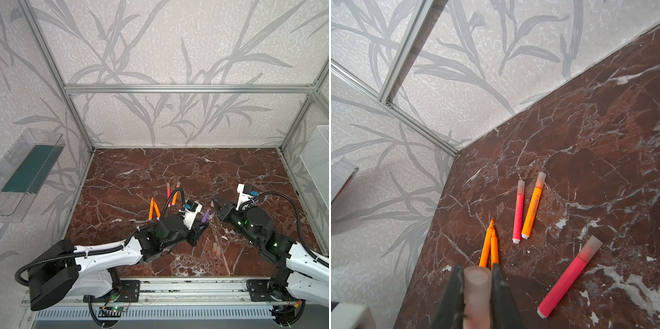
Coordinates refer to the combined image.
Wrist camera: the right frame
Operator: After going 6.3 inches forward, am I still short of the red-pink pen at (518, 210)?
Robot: Yep
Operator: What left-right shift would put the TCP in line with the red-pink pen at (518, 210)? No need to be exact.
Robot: Right: 10 centimeters
